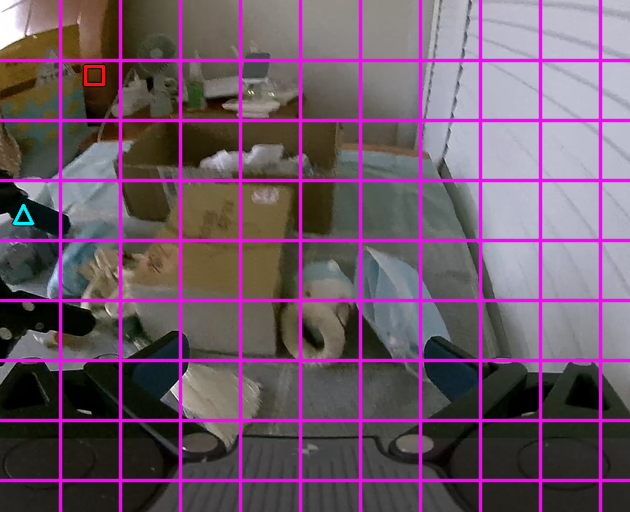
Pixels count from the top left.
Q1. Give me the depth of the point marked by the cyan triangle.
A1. 20.5 centimetres

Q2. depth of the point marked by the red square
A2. 77.9 centimetres

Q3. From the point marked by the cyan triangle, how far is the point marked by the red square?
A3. 83.1 centimetres

